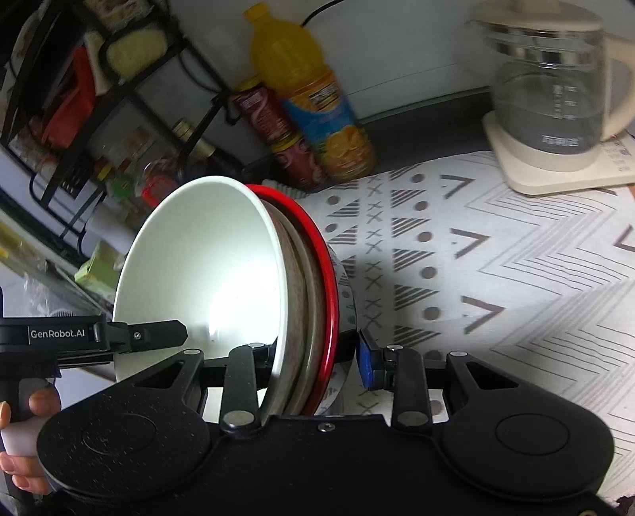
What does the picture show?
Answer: A black gripper is in front of a set of nested bowls on a patterned cloth, with a kettle, bottles and a black rack behind them.
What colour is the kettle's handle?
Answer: Cream or beige
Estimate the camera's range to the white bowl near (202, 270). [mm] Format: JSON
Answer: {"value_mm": 185}
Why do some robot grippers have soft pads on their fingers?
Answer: Soft pads improve grip and help avoid damaging delicate objects.
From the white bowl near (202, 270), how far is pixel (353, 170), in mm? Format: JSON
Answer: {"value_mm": 288}
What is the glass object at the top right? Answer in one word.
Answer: Kettle
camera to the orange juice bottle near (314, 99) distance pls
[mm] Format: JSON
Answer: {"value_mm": 315}
